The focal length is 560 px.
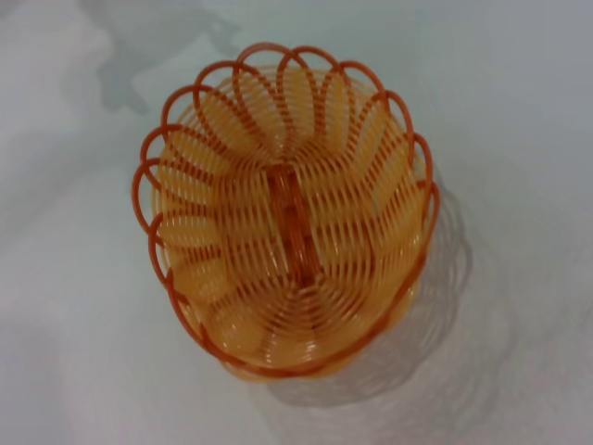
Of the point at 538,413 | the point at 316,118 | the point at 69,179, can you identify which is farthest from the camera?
the point at 69,179

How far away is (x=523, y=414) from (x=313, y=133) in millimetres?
174

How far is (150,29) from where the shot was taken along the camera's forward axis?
1.433ft

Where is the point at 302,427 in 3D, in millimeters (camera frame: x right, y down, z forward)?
(0, 91, 253)

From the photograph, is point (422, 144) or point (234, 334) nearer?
point (234, 334)

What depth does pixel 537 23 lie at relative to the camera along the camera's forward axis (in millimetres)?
369

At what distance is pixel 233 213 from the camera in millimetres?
292

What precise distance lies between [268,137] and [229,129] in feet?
0.073

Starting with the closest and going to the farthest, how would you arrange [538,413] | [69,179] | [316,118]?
1. [538,413]
2. [316,118]
3. [69,179]

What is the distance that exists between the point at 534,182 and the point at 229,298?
0.568 feet

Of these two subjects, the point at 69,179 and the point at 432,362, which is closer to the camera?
the point at 432,362

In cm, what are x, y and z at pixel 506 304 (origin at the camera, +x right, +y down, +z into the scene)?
(9.6, 3.8, 26.7)

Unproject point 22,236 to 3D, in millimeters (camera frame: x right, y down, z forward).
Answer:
(-170, 8, 345)

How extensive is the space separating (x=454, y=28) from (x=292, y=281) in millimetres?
222

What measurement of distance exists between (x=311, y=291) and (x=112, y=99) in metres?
0.228

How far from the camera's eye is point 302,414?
0.256m

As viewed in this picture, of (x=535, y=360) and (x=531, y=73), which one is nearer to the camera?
(x=535, y=360)

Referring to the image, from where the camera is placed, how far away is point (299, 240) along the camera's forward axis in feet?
0.910

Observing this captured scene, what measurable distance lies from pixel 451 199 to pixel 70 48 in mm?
319

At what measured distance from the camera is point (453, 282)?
0.278 m

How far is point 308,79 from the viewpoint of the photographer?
30.9cm

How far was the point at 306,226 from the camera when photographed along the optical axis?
0.282 metres

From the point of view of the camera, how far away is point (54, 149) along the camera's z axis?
1.253ft
